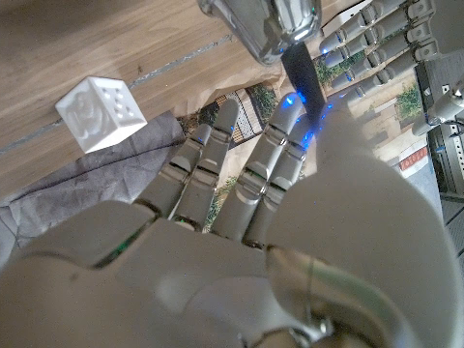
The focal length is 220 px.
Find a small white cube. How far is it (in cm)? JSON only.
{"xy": [99, 110], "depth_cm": 21.3}
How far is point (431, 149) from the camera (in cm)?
169.3
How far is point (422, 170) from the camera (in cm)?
79.2
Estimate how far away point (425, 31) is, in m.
0.22
